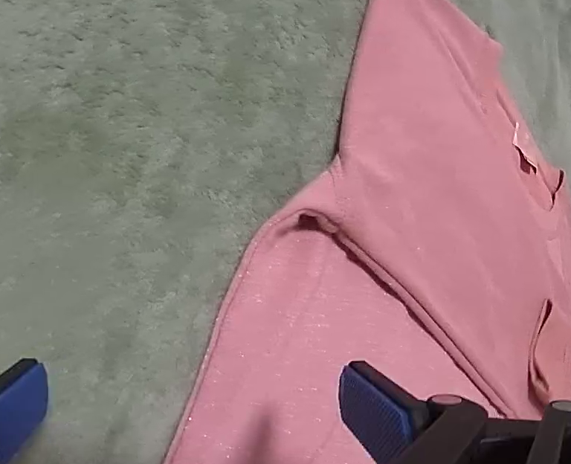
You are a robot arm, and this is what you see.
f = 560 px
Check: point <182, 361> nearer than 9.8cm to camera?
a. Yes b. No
b
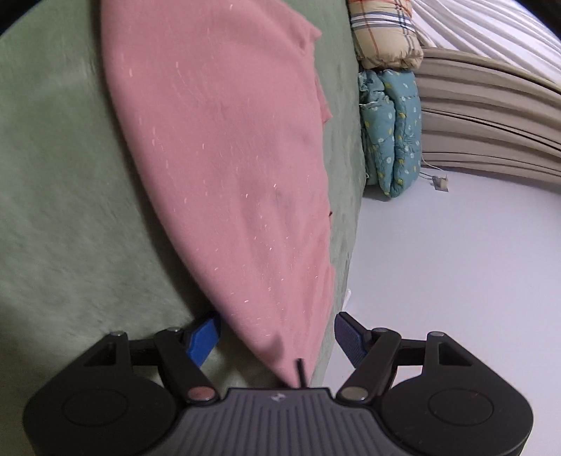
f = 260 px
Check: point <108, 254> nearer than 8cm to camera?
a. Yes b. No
b
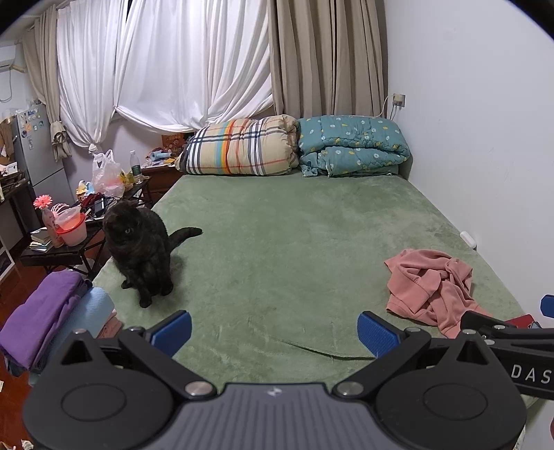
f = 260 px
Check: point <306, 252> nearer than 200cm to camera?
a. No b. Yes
b
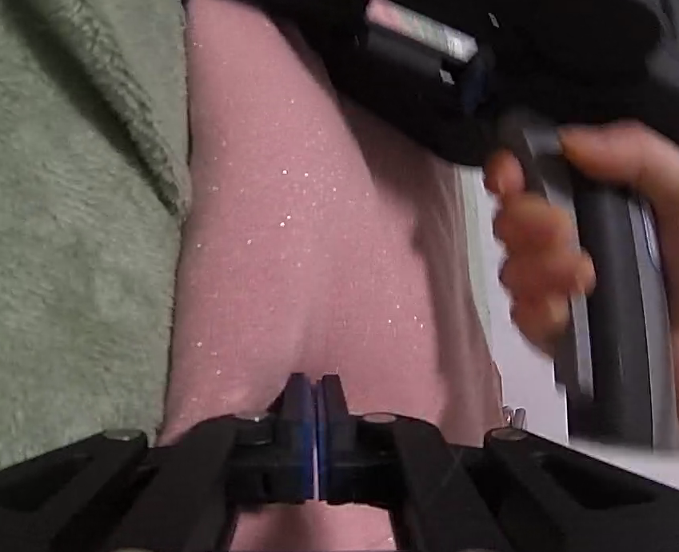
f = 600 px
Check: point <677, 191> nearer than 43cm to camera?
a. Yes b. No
a
